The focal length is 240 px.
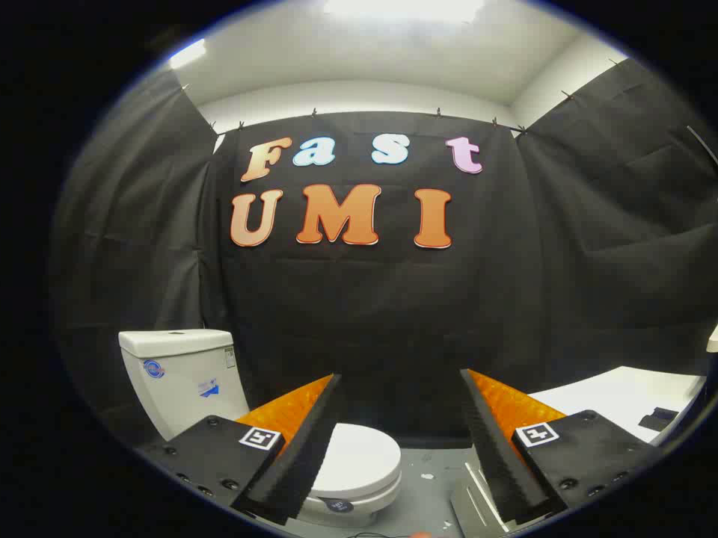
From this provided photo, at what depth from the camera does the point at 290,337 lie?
1.286 metres

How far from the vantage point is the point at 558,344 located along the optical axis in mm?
911

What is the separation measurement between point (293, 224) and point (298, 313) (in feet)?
1.878

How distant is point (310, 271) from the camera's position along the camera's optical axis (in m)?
1.293

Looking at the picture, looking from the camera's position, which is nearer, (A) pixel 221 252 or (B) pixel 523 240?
(B) pixel 523 240

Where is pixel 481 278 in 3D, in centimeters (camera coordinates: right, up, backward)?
(62.9, -5.5, -113.3)

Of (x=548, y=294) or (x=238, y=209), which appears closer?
(x=548, y=294)

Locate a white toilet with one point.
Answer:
(179, 377)

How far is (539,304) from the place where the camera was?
1042 mm

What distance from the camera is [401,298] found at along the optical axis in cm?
119.1

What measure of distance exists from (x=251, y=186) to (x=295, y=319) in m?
1.058

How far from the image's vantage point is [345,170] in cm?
134.0

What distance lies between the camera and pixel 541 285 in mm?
1055

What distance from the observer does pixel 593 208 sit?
0.734 meters

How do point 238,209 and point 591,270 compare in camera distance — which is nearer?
point 591,270

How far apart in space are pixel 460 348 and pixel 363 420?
765 mm

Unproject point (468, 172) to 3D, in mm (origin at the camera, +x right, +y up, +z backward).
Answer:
(631, 681, -1230)

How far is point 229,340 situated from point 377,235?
0.910 metres
